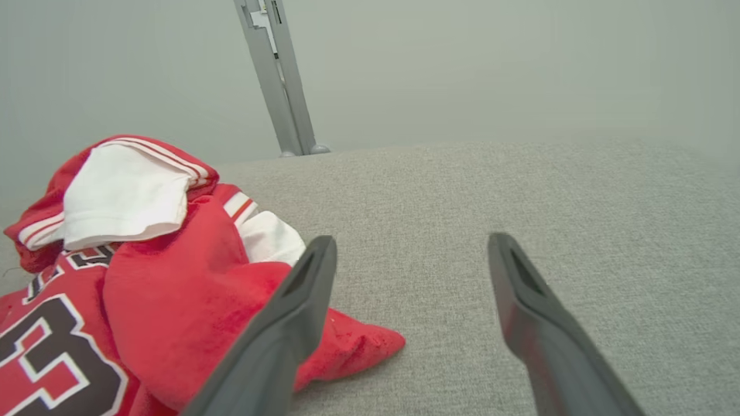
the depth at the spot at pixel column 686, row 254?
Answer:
roughly 9.2 inches
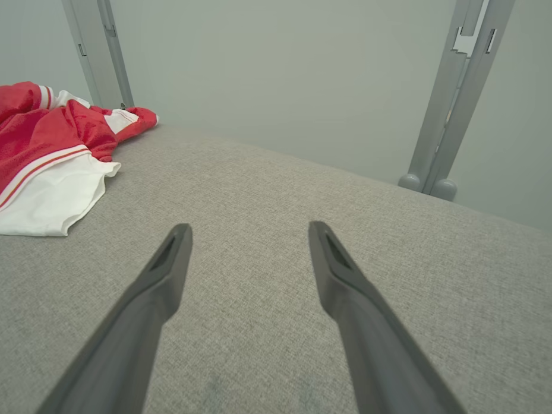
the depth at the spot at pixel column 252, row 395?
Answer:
roughly 6.0 inches
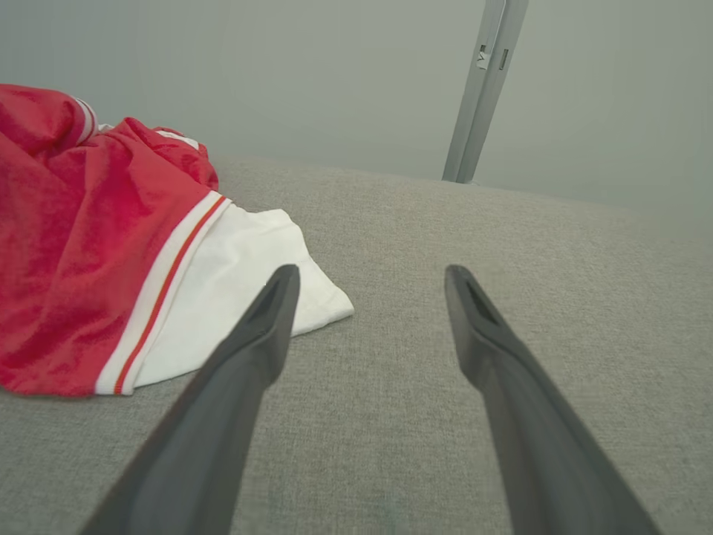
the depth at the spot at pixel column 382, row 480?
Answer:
roughly 6.7 inches
